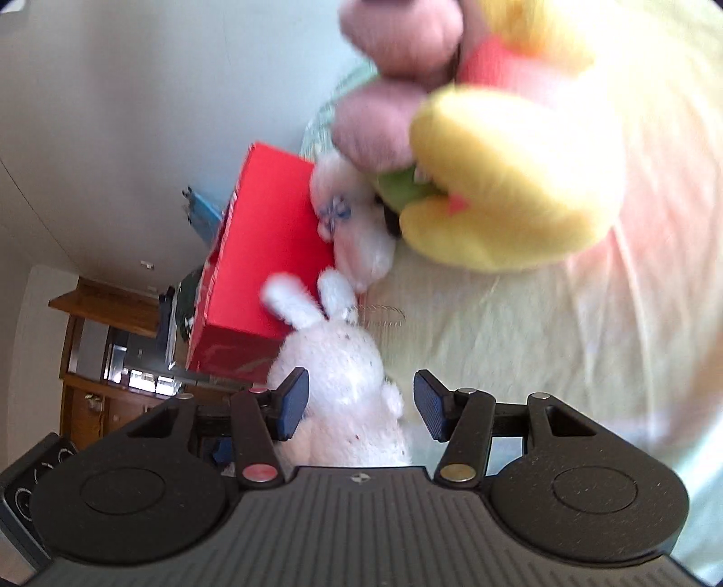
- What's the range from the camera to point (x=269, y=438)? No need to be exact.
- 3 inches.
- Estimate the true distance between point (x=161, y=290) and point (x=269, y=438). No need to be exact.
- 100 inches.
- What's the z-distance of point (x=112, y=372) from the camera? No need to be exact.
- 122 inches.
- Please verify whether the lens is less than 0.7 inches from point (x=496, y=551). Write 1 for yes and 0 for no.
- 0
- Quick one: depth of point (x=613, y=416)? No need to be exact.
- 4 inches.
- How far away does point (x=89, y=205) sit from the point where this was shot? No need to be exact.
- 42 inches.
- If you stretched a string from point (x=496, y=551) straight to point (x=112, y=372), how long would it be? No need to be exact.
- 171 inches.
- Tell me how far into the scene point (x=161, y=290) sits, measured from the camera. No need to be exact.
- 85 inches.
